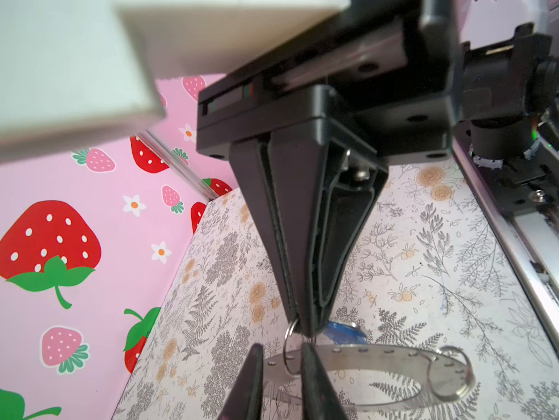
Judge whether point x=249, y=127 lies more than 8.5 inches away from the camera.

No.

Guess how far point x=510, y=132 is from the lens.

Approximately 11.0 inches.

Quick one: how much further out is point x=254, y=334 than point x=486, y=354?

Approximately 6.9 inches.

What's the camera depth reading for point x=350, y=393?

Approximately 10.3 inches.

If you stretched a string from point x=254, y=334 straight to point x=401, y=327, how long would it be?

Approximately 9.2 inches.

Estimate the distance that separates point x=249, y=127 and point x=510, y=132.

Approximately 13.8 inches.

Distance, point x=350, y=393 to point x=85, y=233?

Approximately 25.6 inches.

